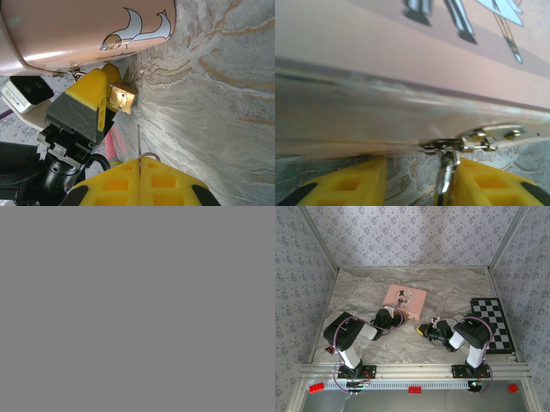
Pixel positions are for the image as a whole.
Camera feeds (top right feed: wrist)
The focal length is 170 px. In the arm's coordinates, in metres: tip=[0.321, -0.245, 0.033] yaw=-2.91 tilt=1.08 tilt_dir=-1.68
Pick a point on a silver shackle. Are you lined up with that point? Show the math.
Silver shackle: at (447, 180)
Spot straight below the gripper: (398, 169)
Gap right in the image ≈ 0.007 m
Gap up in the image ≈ -0.008 m
Image right, in the arm's axes = (cos(yaw), sin(yaw)) = (cos(-2.91), sin(-2.91)) = (-0.973, -0.230)
Image up, in the arm's axes = (-sin(yaw), cos(yaw)) = (0.230, -0.973)
Move = gap right × image right + gap up × image up = 0.007 × (-0.973, -0.230) + (-0.008) × (0.230, -0.973) = (-0.009, 0.006) m
Goal = tip + move = (0.321, -0.245) + (-0.009, 0.006) = (0.312, -0.239) m
Length of the move = √((-0.009)² + 0.006²) = 0.011 m
Lined up (within 0.02 m)? 0.011 < 0.02, so yes
